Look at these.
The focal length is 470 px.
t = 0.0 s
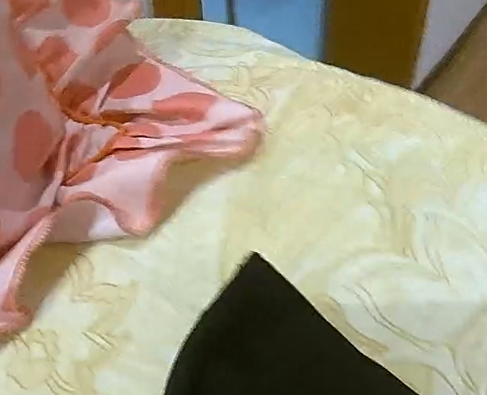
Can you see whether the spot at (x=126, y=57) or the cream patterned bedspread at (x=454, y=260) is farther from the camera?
the spot at (x=126, y=57)
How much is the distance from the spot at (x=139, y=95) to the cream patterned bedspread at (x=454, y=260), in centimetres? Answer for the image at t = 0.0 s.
13.8 cm
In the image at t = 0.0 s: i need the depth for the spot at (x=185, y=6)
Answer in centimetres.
45.5 cm
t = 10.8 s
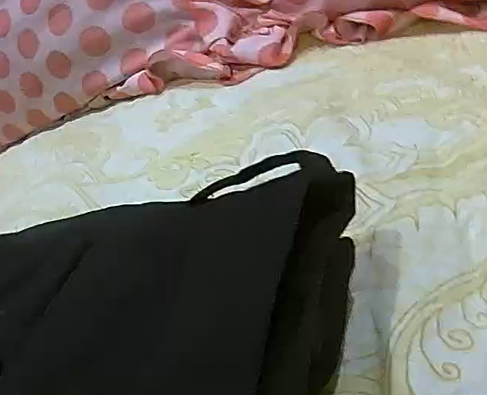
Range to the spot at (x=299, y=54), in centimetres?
31.5 cm
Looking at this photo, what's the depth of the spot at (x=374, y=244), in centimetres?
16.2 cm
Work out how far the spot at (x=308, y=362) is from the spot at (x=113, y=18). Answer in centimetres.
34.7 cm
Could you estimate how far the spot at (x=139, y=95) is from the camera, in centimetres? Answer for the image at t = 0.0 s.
19.3 cm
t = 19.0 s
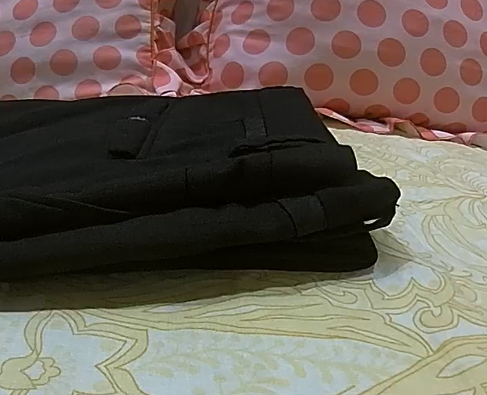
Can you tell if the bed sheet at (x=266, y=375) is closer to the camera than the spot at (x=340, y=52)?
yes
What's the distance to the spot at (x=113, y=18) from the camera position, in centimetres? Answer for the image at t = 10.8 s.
37.1 cm
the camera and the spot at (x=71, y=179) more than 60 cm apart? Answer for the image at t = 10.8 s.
no
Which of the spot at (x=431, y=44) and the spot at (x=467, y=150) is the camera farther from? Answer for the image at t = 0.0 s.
the spot at (x=431, y=44)
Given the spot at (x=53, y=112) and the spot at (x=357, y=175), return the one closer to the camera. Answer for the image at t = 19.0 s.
the spot at (x=357, y=175)
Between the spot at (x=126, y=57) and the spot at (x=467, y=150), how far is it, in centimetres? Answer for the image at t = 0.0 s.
16.2 cm
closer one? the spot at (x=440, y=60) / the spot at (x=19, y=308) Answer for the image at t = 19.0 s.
the spot at (x=19, y=308)
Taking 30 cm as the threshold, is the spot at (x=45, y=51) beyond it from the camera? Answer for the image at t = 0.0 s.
no
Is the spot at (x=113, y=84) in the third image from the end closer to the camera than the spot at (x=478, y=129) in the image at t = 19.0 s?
yes
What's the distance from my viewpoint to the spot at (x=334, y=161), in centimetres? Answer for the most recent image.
18.7 cm
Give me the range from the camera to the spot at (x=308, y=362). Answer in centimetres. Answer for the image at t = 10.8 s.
11.4 cm
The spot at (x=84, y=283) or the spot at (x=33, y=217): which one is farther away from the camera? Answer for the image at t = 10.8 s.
the spot at (x=33, y=217)
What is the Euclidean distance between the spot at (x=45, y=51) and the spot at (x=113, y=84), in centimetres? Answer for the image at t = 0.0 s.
3.5 cm
